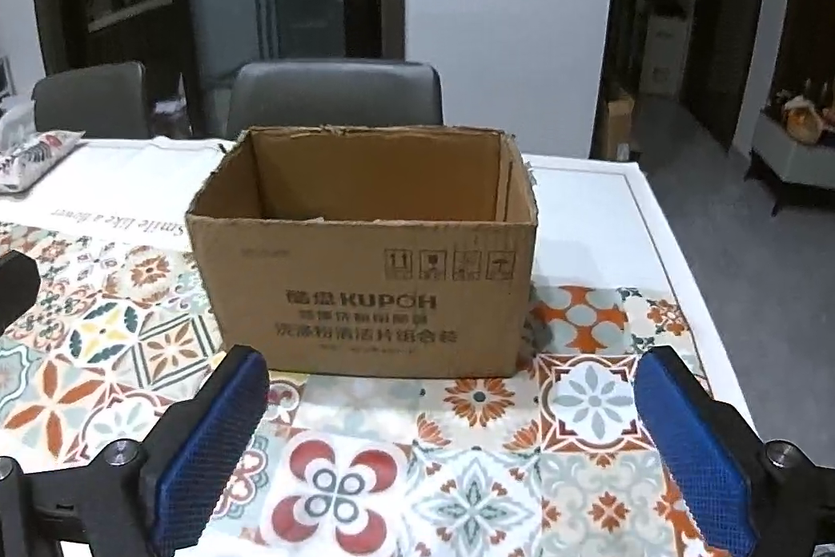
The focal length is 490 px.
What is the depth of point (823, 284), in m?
1.567
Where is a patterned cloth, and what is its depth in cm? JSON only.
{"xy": [531, 474], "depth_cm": 30.5}
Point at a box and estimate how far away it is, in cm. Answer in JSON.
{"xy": [344, 250], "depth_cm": 30.3}
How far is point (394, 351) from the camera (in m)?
0.356
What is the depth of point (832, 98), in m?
1.946
